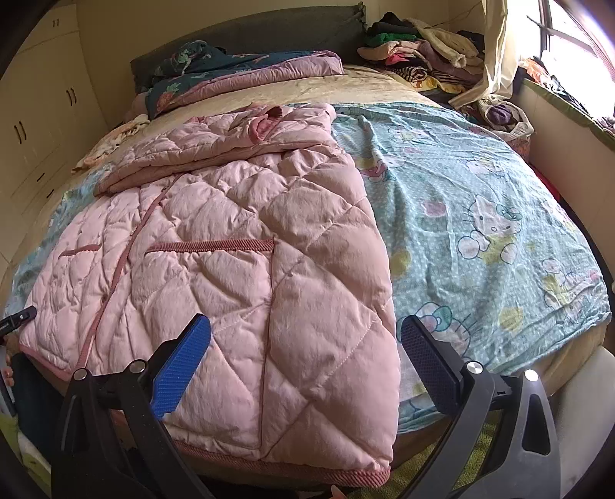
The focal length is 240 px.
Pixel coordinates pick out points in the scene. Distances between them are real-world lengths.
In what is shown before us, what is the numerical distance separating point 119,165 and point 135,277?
0.306 metres

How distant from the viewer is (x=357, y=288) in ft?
0.532

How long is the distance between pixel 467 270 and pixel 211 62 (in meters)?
1.746

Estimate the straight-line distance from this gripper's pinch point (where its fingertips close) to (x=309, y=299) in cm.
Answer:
2.9

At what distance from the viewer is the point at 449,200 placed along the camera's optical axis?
24.3 cm

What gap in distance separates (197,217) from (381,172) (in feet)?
0.746

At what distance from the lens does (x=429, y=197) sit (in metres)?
0.248

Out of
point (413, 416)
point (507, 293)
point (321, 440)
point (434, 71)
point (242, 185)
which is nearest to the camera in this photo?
point (321, 440)

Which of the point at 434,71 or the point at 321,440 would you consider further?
the point at 434,71

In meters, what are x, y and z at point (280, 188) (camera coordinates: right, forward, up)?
(-0.027, 0.246, 0.068)

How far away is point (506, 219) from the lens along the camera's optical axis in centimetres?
22.2

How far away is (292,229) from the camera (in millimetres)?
200

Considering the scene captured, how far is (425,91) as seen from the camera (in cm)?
116.7

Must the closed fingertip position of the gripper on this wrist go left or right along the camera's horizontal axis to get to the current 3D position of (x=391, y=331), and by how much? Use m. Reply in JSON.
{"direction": "right", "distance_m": 0.056}

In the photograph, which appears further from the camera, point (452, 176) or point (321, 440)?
point (452, 176)

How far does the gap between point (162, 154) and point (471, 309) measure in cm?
46.2

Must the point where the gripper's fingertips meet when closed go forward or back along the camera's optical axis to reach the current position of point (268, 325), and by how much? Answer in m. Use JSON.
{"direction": "forward", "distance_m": 0.025}

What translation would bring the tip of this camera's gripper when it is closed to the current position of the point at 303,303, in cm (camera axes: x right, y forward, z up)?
(-0.2, 2.8, 0.2)

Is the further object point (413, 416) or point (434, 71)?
point (434, 71)

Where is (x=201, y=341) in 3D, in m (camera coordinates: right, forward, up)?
(-0.051, 0.102, -0.044)

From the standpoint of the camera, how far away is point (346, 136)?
39.7 cm

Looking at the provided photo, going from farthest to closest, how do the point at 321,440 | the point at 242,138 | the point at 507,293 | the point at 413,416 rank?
the point at 242,138
the point at 507,293
the point at 413,416
the point at 321,440

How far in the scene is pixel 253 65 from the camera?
1025 millimetres

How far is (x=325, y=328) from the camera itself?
0.143 meters

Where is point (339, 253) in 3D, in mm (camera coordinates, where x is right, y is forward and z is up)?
(26, 180, -1)

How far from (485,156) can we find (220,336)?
0.499 m

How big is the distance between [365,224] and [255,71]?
1.312 metres
